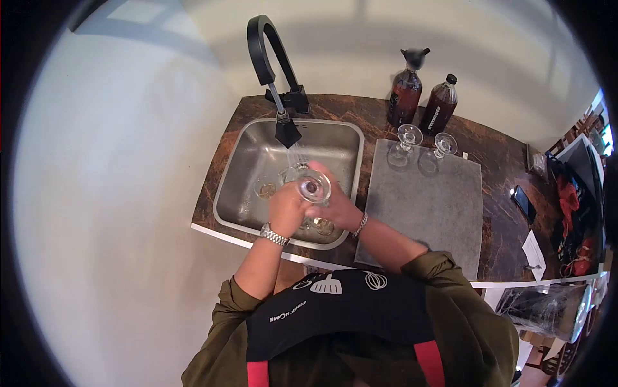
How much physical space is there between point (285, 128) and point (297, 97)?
302 millimetres

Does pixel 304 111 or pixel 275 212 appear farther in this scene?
pixel 304 111

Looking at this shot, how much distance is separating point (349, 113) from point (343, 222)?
18.02 inches

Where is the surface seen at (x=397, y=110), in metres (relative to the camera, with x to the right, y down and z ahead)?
(0.253, -0.284, 0.538)

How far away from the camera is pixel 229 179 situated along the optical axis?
2.255 feet

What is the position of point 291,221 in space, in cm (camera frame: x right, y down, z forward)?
(-4.7, 3.9, 36.8)

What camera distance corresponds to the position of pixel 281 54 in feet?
1.39

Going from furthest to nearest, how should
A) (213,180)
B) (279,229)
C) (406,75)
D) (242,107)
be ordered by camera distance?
(242,107) → (213,180) → (406,75) → (279,229)

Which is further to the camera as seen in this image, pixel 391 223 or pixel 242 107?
pixel 242 107

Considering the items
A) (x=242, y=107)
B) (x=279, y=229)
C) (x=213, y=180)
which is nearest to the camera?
(x=279, y=229)

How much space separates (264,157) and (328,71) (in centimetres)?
45.4

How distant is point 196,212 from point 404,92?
2.621ft

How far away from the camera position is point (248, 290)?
329 millimetres

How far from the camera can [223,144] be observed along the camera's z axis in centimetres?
70.5

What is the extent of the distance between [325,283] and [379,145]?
0.46 m

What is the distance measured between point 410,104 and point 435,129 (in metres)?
0.13

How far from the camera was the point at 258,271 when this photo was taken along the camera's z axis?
0.34 m

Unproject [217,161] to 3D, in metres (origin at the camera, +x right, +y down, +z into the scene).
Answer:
(-0.383, -0.151, 0.682)

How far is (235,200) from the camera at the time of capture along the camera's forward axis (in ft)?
2.38

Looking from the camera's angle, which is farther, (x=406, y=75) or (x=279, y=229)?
(x=406, y=75)

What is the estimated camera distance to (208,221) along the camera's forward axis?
617mm

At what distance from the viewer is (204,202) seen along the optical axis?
25.39 inches

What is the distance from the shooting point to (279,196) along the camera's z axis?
378 mm
